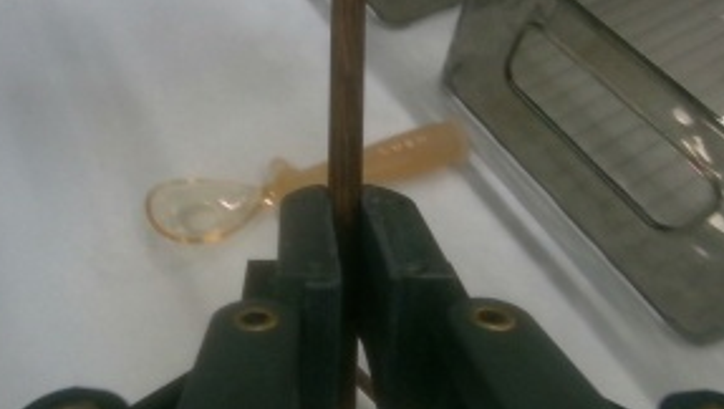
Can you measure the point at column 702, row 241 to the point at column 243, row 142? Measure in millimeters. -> The distance is about 166 mm.
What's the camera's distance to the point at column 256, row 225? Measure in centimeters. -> Looks like 21.2 cm.
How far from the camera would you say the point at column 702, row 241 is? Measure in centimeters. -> It's 18.0 cm away.
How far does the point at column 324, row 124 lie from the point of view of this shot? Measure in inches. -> About 9.5 in.
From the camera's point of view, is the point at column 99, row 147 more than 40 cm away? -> No
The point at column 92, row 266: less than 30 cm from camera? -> Yes
